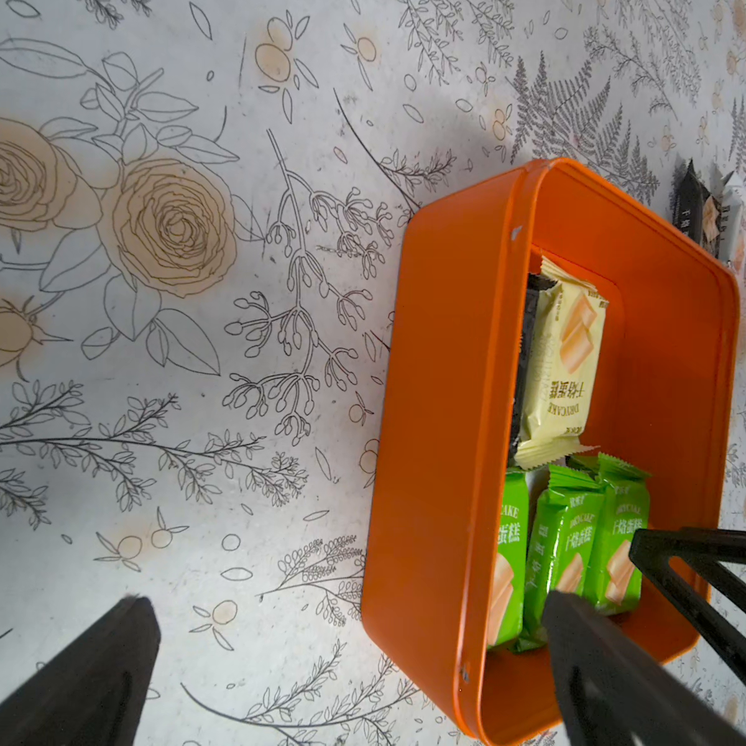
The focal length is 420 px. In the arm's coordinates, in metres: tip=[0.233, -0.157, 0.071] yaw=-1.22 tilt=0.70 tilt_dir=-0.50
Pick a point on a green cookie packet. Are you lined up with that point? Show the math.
Green cookie packet: at (613, 576)
Where the gripper would land if it went straight down: (244, 521)
Offset right in the image ≈ 0.187 m
Offset up in the image ≈ -0.054 m
Image right, in the arm's axes = (cos(yaw), sin(yaw)) = (cos(-1.22), sin(-1.22)) = (0.344, -0.939)
Image up, in the arm's axes = (-sin(yaw), cos(yaw)) = (0.939, 0.344)
Move = offset right × image right + offset up × image up = 0.187 × (0.344, -0.939) + (-0.054) × (0.939, 0.344) = (0.014, -0.194) m
Target = tip + move = (0.233, -0.157) + (0.014, -0.194) = (0.247, -0.351) m
Distance to move = √(0.014² + (-0.194)²) = 0.195 m
Lined up (within 0.02 m)? 0.195 ≥ 0.02, so no
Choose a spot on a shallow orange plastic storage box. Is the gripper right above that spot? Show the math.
Shallow orange plastic storage box: at (480, 237)
Where the gripper would land if it went straight down: (244, 521)
Offset right in the image ≈ 0.068 m
Offset up in the image ≈ 0.092 m
Image right, in the arm's axes = (cos(yaw), sin(yaw)) = (cos(-1.22), sin(-1.22)) = (0.344, -0.939)
Image up, in the arm's axes = (-sin(yaw), cos(yaw)) = (0.939, 0.344)
Move = offset right × image right + offset up × image up = 0.068 × (0.344, -0.939) + 0.092 × (0.939, 0.344) = (0.110, -0.032) m
Target = tip + move = (0.233, -0.157) + (0.110, -0.032) = (0.343, -0.189) m
Distance to move = √(0.110² + (-0.032)²) = 0.115 m
Lined up (within 0.02 m)? 0.115 ≥ 0.02, so no
